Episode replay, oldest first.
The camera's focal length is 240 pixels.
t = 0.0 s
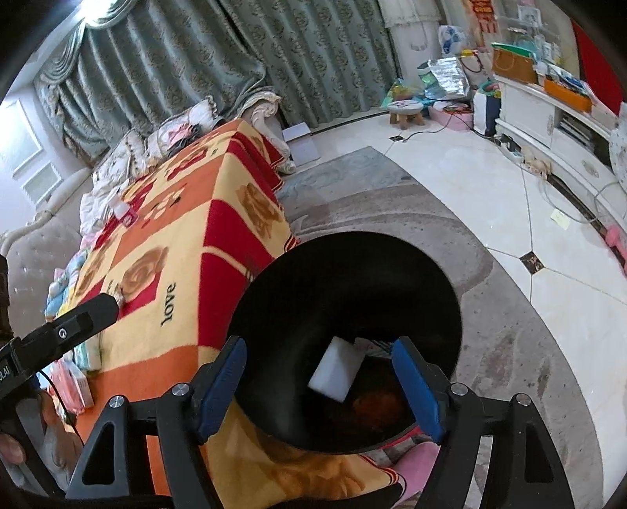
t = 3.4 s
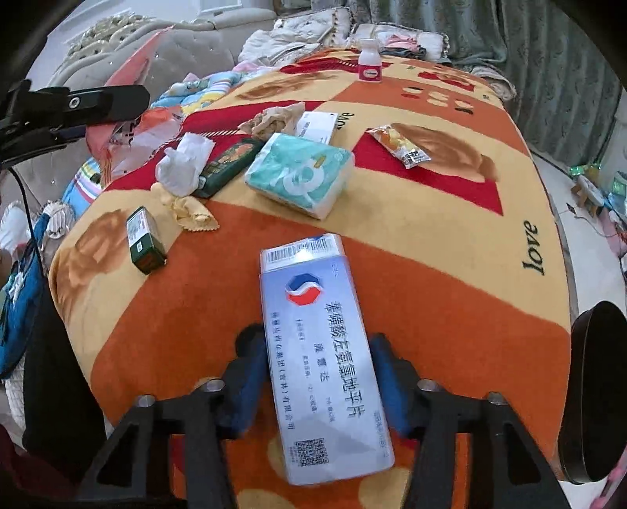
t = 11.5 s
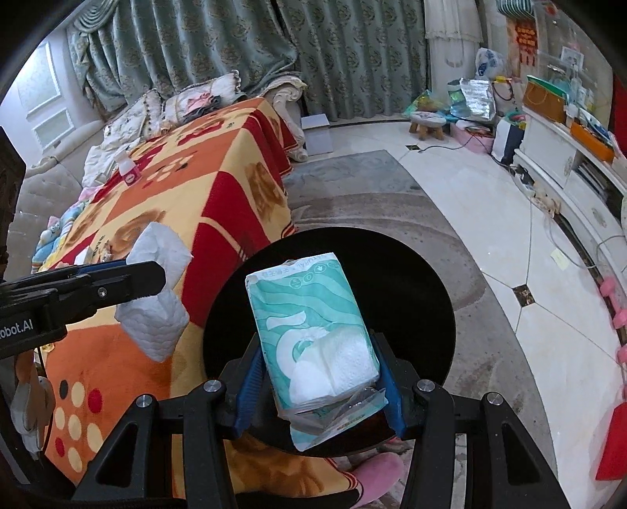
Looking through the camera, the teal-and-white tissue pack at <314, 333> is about 4.0 in away.
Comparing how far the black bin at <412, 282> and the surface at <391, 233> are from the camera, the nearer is the black bin at <412, 282>.
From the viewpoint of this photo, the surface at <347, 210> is 38.6 in away.
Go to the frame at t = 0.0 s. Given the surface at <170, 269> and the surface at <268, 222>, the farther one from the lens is the surface at <268, 222>.
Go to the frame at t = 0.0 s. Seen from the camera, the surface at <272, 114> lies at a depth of 42.1 in.
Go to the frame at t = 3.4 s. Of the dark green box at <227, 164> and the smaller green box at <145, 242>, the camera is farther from the dark green box.
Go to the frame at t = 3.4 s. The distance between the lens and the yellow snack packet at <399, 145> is 7.6 in.
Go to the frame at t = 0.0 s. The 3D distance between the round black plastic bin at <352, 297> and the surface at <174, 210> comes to 15.5 in.
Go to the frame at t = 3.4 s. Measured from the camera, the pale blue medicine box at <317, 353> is 4.1 in away.
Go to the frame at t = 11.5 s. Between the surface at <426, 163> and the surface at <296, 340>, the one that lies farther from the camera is the surface at <426, 163>.
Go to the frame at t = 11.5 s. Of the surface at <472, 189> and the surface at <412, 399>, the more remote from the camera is the surface at <472, 189>.
